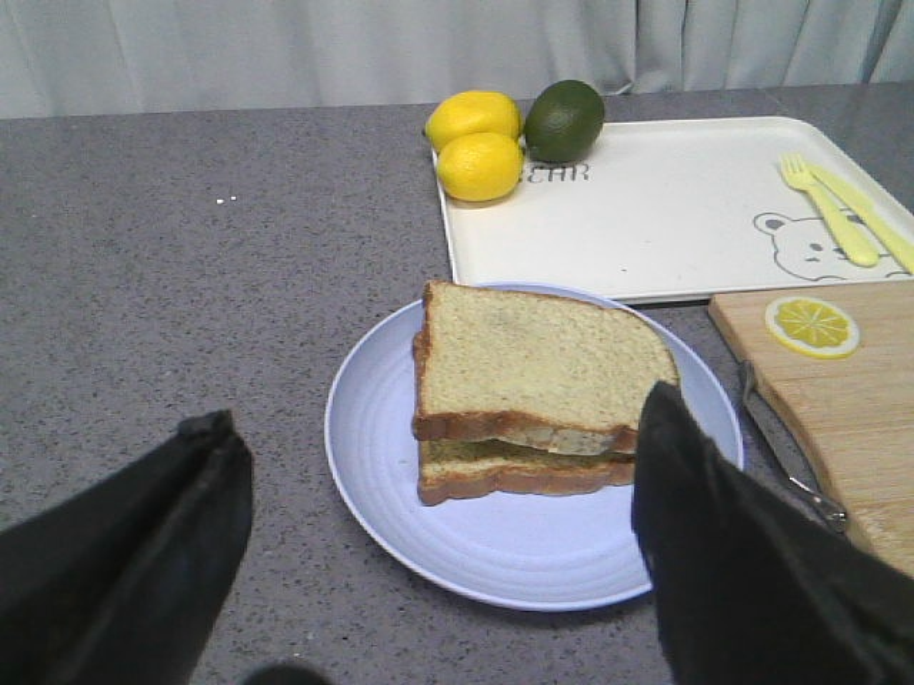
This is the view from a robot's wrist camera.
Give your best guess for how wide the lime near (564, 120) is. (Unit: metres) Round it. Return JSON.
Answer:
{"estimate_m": 0.07}
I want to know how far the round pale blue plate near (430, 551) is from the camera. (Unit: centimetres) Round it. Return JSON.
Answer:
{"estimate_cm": 34}
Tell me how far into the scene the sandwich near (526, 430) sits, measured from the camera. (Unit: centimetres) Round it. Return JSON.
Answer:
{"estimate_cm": 35}
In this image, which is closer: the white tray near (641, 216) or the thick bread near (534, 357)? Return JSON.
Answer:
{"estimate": "thick bread"}
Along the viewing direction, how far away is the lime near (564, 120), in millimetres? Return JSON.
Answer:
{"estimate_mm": 613}
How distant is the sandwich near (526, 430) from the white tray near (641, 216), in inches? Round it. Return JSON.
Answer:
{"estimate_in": 12}
